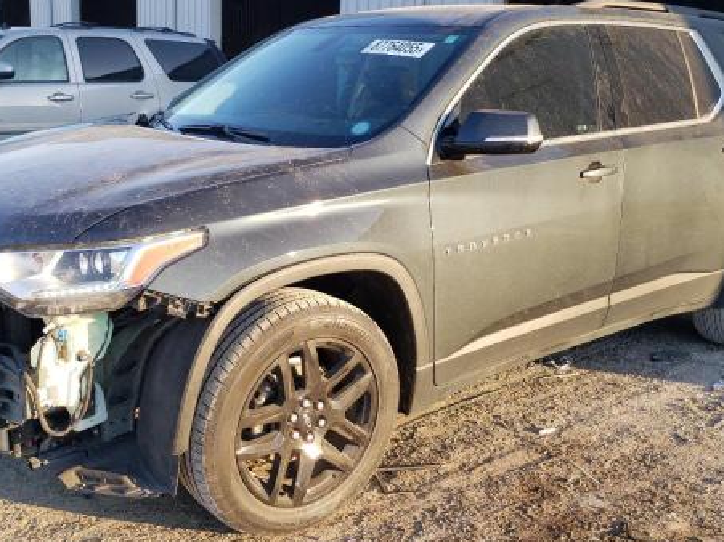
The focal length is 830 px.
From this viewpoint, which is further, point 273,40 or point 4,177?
point 273,40

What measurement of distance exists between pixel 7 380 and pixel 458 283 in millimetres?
1635

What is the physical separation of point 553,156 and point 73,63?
6877mm

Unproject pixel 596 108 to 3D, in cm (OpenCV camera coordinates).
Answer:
(109, -76, 384)

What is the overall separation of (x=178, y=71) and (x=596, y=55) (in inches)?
259

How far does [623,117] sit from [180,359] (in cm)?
247

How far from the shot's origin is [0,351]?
8.45 ft

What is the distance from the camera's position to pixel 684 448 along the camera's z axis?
3.74 metres

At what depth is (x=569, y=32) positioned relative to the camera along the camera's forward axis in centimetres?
382

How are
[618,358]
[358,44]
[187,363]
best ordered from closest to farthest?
1. [187,363]
2. [358,44]
3. [618,358]

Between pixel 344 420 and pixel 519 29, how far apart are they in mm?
1846

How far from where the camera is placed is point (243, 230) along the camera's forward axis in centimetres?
262

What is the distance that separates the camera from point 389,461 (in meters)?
3.50

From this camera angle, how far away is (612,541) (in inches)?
117

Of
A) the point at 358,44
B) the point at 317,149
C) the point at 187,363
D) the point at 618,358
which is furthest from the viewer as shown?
the point at 618,358

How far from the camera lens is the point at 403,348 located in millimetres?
3187

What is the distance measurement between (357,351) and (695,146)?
2.32 meters

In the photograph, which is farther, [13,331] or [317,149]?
[317,149]

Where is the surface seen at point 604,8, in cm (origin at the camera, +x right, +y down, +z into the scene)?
(119, -129, 405)

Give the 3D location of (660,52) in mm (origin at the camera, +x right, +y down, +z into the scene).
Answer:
(1529, -1124, 4240)

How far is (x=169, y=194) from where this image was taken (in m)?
2.59

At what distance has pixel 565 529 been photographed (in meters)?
3.03

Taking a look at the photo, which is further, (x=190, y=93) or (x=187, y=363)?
(x=190, y=93)
